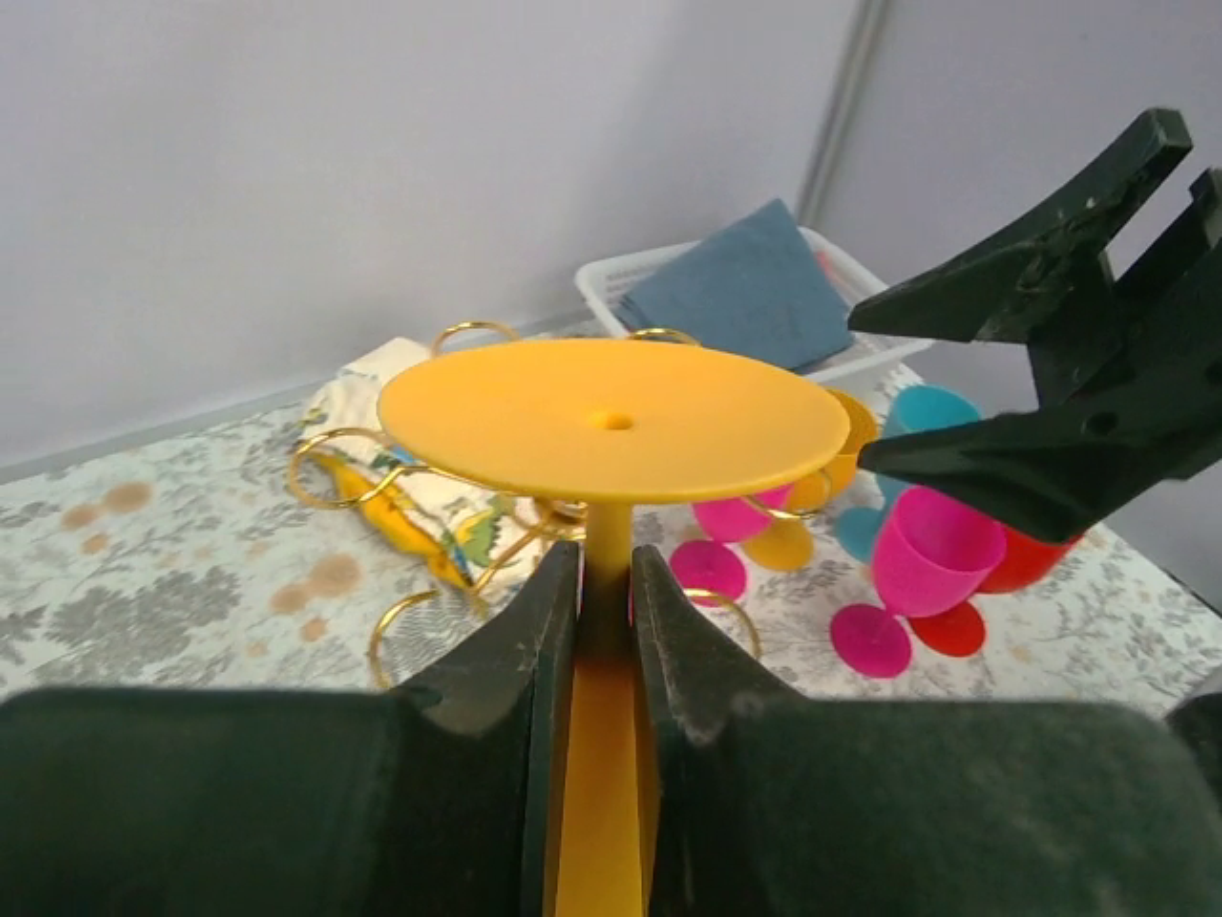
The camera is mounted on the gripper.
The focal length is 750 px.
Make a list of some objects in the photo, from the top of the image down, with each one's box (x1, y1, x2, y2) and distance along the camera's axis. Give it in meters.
- blue folded cloth: [619, 201, 852, 371]; 0.853 m
- gold metal rack: [288, 321, 811, 690]; 0.638 m
- patterned yellow cloth: [300, 338, 542, 600]; 0.634 m
- pink plastic cup: [693, 483, 792, 543]; 0.582 m

